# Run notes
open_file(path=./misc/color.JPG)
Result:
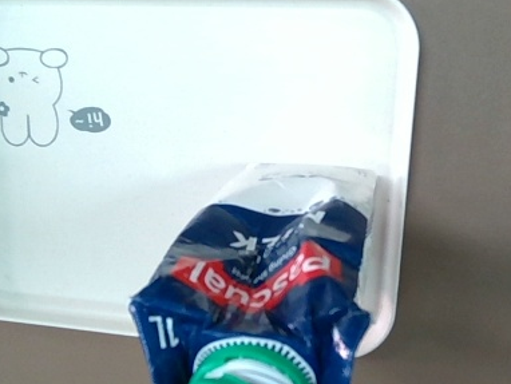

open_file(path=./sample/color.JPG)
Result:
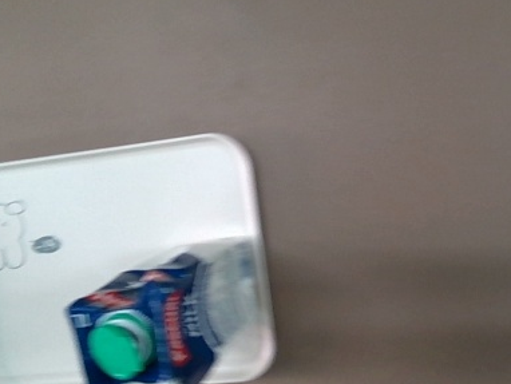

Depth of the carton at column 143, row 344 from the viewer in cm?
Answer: about 29.1cm
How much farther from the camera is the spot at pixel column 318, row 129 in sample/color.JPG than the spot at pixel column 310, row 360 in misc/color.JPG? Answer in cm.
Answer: 32.7cm
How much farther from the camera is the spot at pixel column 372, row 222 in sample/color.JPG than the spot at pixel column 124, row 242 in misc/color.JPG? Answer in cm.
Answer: 9.0cm
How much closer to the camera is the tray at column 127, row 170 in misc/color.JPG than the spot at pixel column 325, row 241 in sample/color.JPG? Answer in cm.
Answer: 10.5cm
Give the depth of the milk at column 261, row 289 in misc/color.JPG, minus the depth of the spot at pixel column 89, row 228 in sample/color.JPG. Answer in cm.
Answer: -34.8cm
